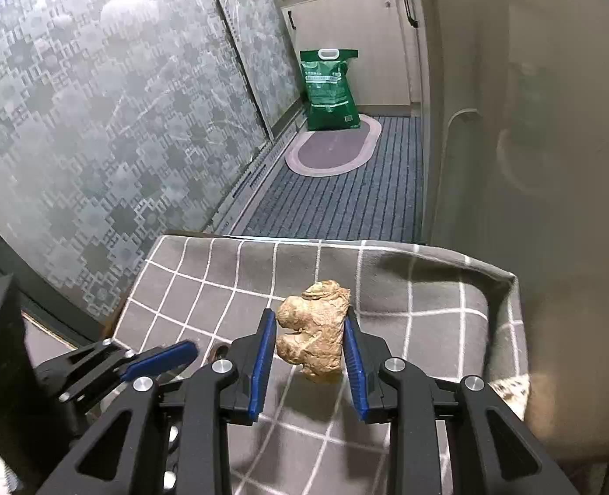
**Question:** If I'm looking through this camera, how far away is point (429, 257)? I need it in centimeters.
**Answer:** Roughly 14.6 centimeters from the viewpoint.

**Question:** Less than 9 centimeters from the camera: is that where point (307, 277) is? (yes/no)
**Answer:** No

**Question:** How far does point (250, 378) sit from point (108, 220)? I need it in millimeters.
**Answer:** My estimate is 586 millimeters.

